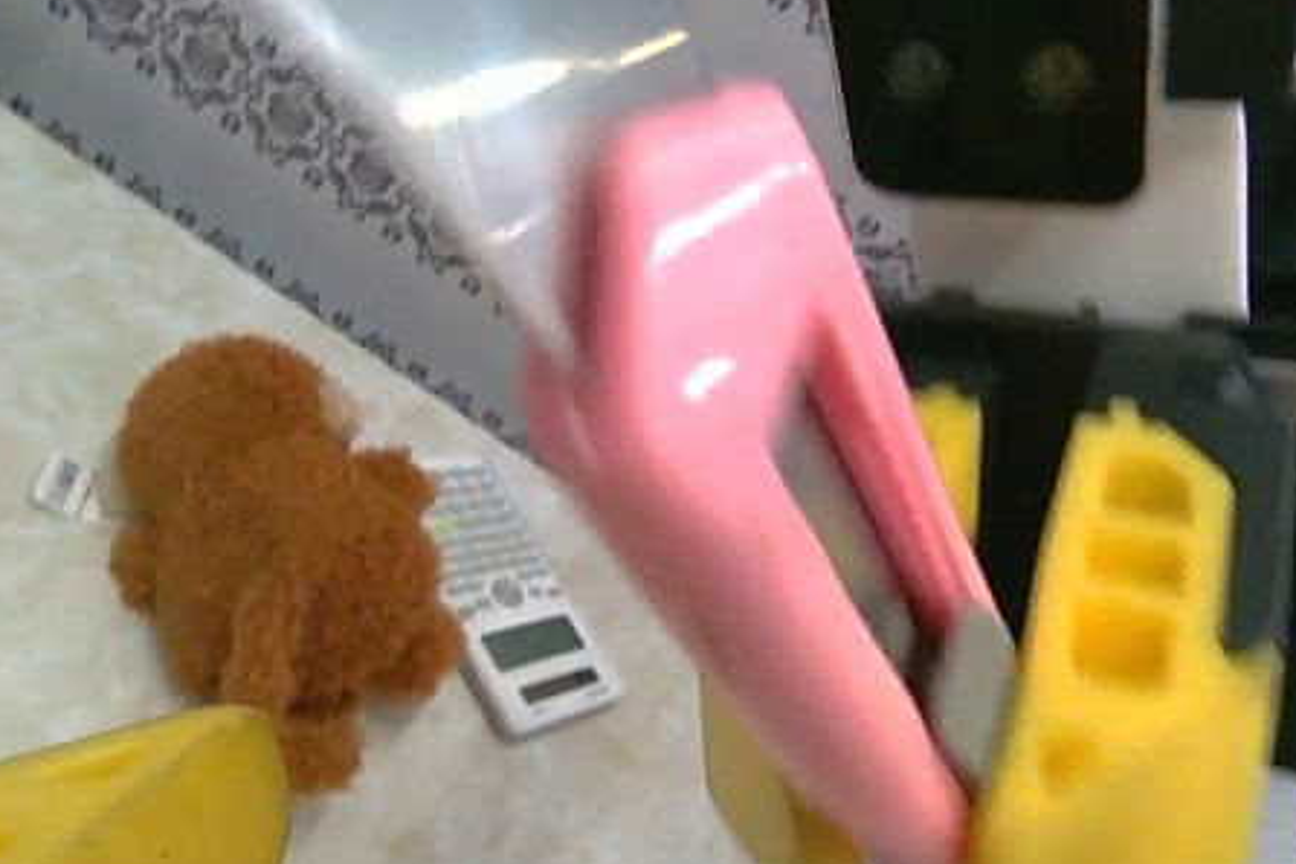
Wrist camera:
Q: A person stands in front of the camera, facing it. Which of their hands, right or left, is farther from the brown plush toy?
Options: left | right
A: left
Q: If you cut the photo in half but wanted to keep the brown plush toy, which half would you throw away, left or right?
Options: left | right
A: right
